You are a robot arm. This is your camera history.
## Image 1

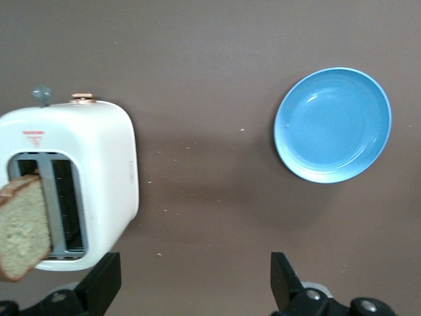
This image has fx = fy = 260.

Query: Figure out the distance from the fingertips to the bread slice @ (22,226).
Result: 0.248 metres
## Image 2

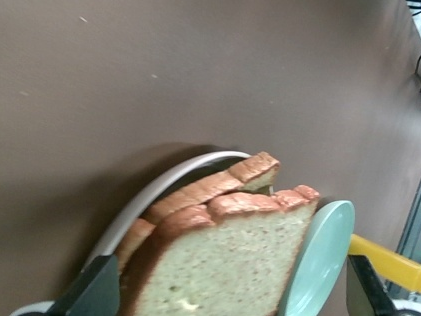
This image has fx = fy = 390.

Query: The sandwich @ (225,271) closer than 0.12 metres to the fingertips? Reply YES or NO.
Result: YES
